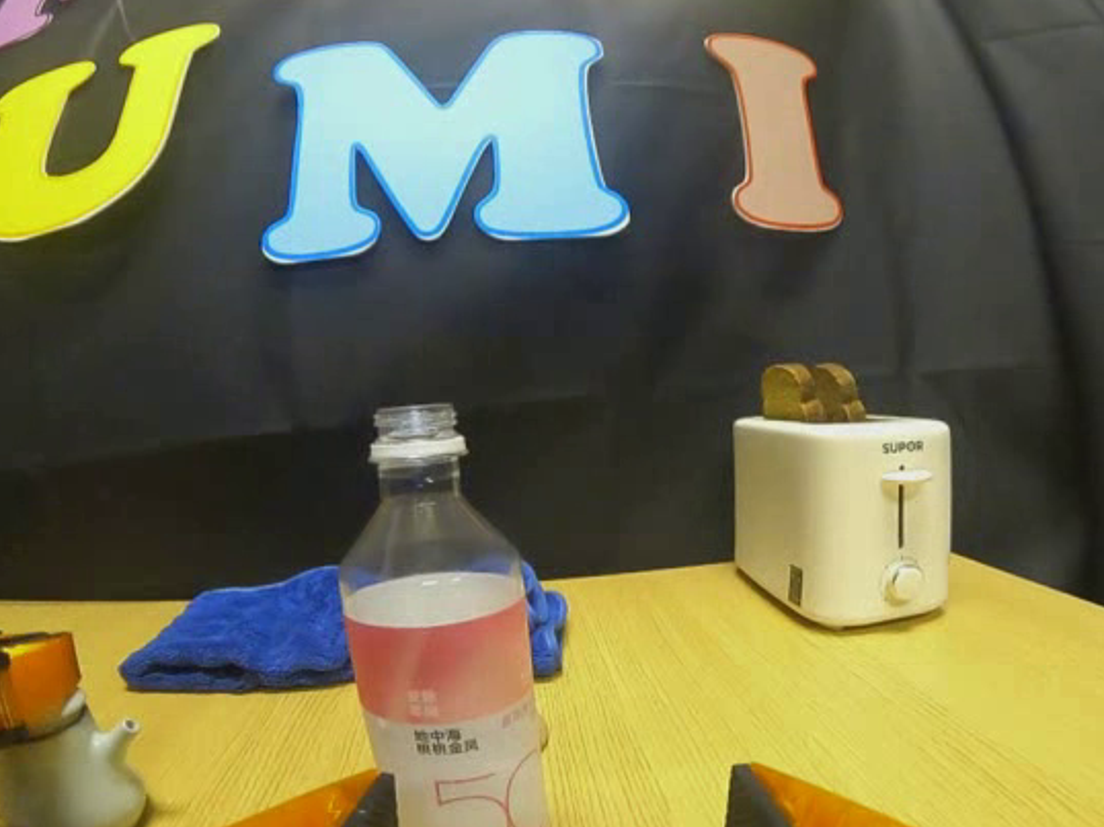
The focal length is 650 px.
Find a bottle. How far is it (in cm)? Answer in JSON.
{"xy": [431, 583], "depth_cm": 18.0}
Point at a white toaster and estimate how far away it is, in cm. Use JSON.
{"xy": [842, 481], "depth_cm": 41.6}
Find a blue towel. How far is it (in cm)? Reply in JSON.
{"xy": [257, 635], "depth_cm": 41.8}
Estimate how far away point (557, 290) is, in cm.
60.1
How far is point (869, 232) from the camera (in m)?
0.638
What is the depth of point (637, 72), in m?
0.568
